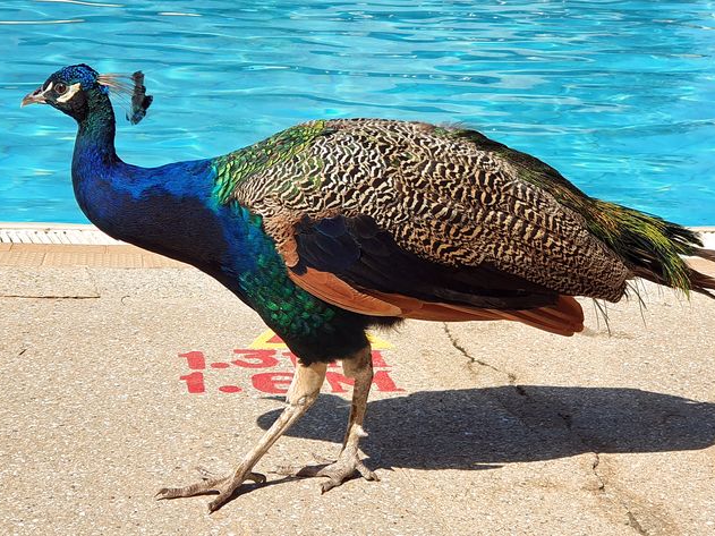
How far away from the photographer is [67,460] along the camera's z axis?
13.5 feet

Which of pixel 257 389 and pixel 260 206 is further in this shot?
pixel 257 389

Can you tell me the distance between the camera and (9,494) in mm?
3855

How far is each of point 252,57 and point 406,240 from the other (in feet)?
37.7

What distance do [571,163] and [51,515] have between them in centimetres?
885

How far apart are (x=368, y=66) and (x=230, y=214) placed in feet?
36.1

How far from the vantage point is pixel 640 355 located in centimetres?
532

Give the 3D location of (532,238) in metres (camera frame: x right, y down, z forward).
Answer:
(0.54, -0.09, 4.01)

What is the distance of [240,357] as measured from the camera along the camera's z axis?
516 cm

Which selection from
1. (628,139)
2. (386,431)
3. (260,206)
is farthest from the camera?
(628,139)

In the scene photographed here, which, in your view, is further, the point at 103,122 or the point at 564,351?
the point at 564,351

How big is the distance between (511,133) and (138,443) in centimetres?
878

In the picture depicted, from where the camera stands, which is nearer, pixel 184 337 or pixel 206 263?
pixel 206 263

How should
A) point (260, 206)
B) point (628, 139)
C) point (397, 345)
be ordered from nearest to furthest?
point (260, 206)
point (397, 345)
point (628, 139)

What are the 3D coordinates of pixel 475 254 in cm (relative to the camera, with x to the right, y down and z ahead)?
(36, -4, 392)

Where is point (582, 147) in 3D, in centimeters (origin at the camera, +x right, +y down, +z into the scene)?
(216, -115, 1231)

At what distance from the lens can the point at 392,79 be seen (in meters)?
14.2

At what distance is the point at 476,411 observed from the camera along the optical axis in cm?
474

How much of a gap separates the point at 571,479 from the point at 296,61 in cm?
1130

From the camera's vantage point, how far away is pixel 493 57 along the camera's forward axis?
15.4m

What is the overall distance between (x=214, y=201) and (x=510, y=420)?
1.43 meters

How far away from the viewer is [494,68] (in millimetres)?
14919

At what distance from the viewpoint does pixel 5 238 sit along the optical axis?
670 centimetres
